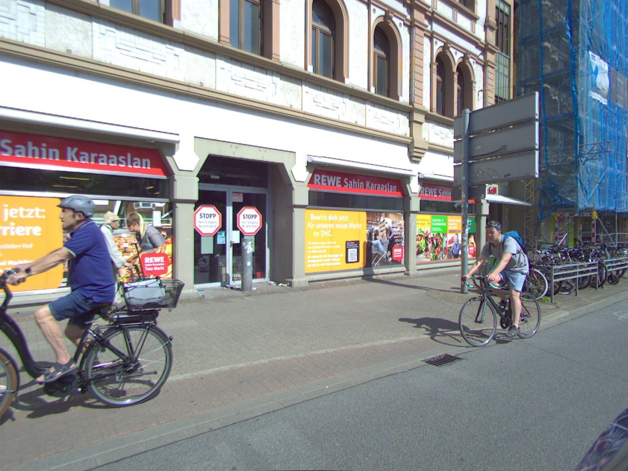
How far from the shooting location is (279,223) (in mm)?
10153

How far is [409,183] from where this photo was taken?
492 inches

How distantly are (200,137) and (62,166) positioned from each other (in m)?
2.55

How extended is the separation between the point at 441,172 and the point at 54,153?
37.2 ft

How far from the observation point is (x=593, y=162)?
59.2 ft

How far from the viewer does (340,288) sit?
31.4 feet

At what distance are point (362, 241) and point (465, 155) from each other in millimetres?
3696

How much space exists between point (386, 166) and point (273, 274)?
4.50 meters

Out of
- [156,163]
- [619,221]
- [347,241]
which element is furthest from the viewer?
[619,221]

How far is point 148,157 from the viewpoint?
7626mm

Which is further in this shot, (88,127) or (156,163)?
(156,163)

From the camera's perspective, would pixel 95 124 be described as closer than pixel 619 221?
Yes

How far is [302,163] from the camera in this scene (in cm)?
973

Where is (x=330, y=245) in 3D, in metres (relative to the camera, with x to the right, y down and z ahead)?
(0.45, 0.27, 10.71)

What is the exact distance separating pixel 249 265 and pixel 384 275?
16.0ft

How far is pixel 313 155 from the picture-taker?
9976mm

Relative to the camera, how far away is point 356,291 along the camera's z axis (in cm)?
937

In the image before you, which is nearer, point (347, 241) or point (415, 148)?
point (347, 241)

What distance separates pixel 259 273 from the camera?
10.4 m

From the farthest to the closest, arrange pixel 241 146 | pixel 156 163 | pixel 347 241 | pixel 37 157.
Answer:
pixel 347 241 > pixel 241 146 > pixel 156 163 > pixel 37 157

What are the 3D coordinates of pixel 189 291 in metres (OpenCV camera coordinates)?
(-2.54, 1.10, 7.92)

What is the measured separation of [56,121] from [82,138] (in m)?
0.61

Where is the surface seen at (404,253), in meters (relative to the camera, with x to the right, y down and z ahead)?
(2.92, 0.57, 12.71)
